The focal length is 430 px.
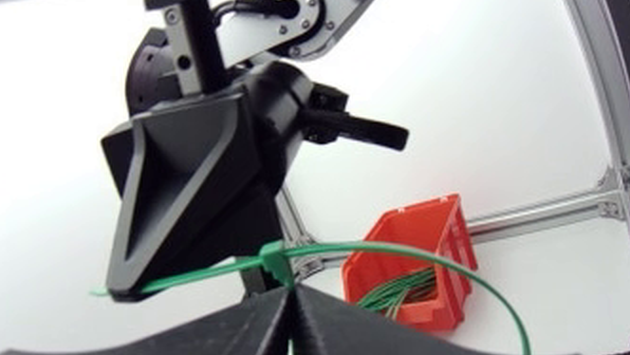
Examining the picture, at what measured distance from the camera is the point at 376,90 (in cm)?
79.5

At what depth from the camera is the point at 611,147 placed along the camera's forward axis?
0.58m

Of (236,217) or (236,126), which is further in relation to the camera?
(236,217)

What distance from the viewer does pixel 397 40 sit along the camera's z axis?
29.19 inches

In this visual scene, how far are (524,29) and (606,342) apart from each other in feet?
1.63

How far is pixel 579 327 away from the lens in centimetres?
41.6

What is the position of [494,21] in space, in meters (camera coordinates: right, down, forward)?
(0.304, -0.260, 0.647)

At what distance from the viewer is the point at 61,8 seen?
0.66 metres

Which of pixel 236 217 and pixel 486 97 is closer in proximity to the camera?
pixel 236 217

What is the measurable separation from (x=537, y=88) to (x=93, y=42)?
80.7cm

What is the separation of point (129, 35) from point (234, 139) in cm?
77.7

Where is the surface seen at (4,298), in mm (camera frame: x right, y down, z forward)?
(-448, 178, 489)

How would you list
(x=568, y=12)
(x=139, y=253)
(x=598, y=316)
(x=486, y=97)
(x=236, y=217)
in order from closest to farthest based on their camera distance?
(x=139, y=253) < (x=236, y=217) < (x=598, y=316) < (x=568, y=12) < (x=486, y=97)

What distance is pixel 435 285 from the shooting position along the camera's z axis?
0.64m

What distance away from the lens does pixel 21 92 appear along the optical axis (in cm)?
58.0

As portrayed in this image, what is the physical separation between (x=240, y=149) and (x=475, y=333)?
0.48 meters

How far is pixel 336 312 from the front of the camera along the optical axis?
0.08 m

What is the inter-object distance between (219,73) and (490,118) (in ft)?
2.11

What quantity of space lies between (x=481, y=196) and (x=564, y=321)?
349 mm

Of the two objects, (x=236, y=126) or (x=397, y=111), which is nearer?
(x=236, y=126)

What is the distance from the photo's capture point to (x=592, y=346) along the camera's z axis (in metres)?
0.38

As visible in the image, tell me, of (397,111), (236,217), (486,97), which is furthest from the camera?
(397,111)

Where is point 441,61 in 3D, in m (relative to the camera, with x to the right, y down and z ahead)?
(0.223, -0.203, 0.717)
